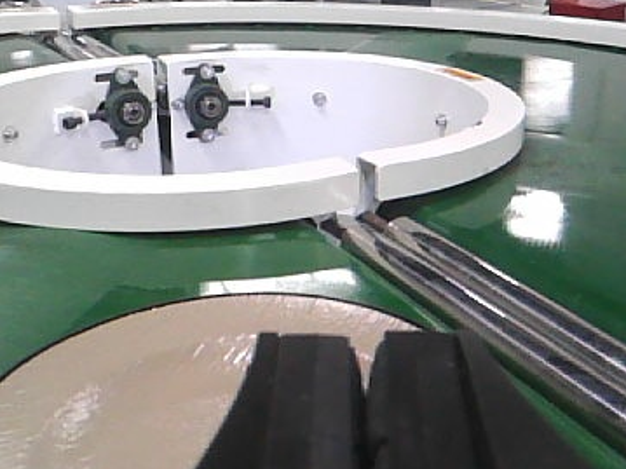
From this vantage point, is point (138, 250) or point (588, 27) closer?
point (138, 250)

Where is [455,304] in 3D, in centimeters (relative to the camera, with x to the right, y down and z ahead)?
(9.1, 4.4, 54.6)

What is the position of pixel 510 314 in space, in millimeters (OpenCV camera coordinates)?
(122, 50, 532)

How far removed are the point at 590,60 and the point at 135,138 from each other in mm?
696

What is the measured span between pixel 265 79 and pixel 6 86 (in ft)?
1.086

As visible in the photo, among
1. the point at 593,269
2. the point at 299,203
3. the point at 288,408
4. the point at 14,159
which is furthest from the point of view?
the point at 14,159

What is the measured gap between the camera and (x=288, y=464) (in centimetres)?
9.0

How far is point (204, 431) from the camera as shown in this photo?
39.3 cm

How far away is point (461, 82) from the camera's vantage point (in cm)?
99.9

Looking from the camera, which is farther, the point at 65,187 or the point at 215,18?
the point at 215,18

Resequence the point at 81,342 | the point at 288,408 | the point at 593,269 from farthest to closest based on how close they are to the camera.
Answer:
the point at 593,269 → the point at 81,342 → the point at 288,408

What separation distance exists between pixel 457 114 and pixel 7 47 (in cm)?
77.7

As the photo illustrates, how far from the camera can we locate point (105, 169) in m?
1.109

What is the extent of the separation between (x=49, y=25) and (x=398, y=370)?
5.030ft

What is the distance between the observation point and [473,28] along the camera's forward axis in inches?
60.67

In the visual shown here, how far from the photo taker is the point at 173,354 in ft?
1.408

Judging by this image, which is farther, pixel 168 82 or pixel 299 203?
pixel 168 82

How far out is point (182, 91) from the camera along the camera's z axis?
3.713 ft

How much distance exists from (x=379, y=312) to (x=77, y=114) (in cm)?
72.5

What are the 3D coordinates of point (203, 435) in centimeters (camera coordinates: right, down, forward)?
(-4.8, 8.8, 39.2)

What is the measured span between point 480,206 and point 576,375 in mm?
267

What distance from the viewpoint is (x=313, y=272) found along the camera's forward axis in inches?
23.30

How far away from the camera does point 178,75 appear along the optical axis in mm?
1126
